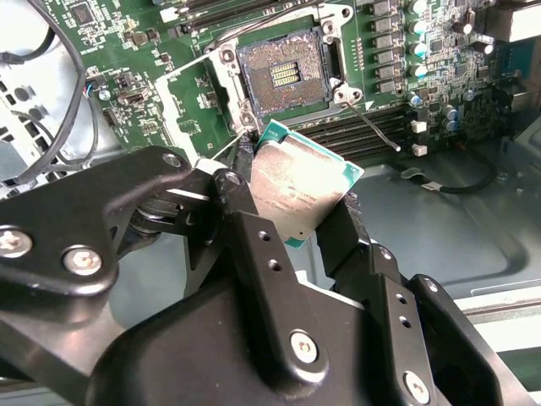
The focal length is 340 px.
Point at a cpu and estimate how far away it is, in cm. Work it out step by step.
Pixel: (300, 189)
Endpoints: (252, 164), (330, 209)
Size in pixels = sqrt((330 - 252)^2 + (209 - 164)^2) = 90 px
True size ≈ 3.9 cm
Distance = focal length * true size / size in pixels = 340 * 3.9 / 90 = 14.7 cm
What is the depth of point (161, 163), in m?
0.103
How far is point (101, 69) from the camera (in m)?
0.239
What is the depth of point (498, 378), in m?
0.082
